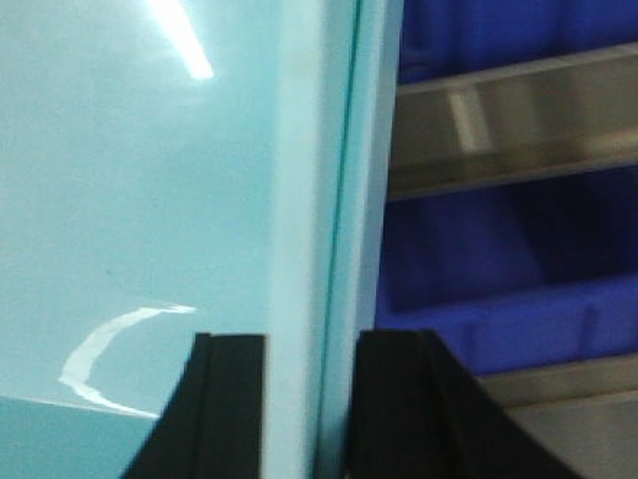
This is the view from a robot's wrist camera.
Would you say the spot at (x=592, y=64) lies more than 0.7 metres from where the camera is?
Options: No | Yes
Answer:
No
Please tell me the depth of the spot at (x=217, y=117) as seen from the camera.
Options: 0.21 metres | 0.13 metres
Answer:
0.21 metres
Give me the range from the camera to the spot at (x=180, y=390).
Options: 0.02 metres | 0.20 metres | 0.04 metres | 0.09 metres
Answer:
0.09 metres
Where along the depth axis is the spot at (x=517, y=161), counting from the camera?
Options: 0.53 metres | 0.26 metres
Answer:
0.53 metres
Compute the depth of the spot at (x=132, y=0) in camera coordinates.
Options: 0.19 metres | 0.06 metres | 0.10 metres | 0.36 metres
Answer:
0.19 metres
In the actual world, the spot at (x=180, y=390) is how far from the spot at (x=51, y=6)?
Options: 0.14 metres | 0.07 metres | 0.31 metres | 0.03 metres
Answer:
0.14 metres
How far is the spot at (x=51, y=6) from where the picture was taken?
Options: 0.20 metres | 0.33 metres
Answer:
0.20 metres
